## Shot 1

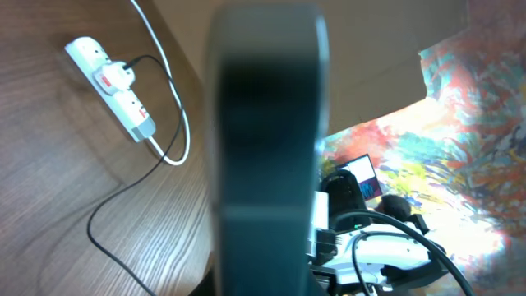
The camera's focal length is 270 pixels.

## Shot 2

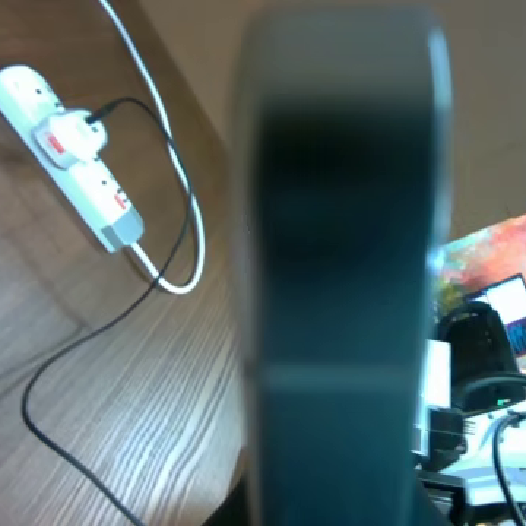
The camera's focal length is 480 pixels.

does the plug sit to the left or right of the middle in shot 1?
left
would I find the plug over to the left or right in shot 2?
left
